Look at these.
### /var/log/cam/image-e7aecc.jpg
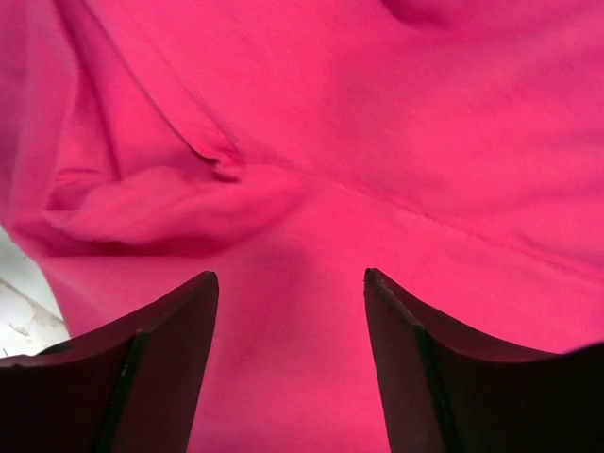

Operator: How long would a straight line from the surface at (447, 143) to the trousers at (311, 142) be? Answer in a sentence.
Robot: The distance is about 86 millimetres.
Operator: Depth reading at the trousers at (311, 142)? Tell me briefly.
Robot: Maybe 234 millimetres.
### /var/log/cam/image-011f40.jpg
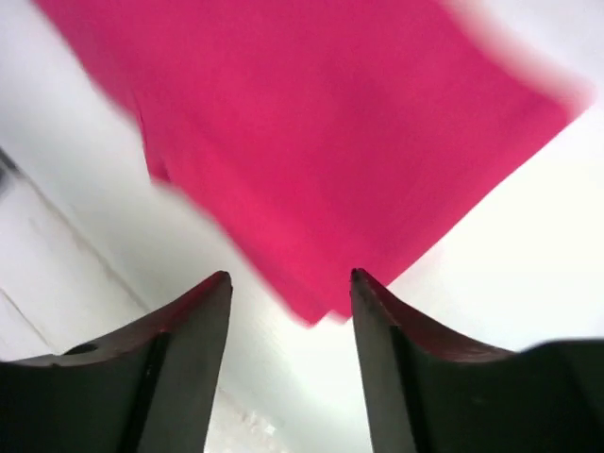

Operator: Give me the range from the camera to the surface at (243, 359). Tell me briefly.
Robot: 343 millimetres from the camera.
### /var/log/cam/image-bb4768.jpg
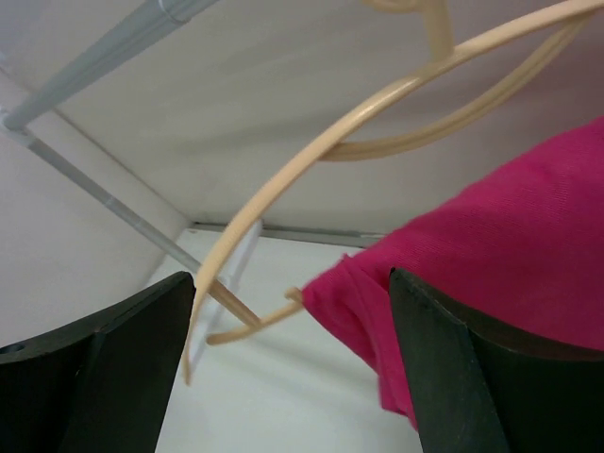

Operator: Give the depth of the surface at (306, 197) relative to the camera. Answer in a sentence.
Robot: The depth is 693 millimetres.
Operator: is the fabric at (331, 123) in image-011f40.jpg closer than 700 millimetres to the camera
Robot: Yes.
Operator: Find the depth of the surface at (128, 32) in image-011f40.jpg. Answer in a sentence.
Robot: It's 328 millimetres away.
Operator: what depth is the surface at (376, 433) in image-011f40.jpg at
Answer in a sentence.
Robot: Its depth is about 105 millimetres.
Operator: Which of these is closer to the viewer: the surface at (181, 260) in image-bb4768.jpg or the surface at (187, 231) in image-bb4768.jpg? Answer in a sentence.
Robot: The surface at (181, 260) in image-bb4768.jpg sits closer.
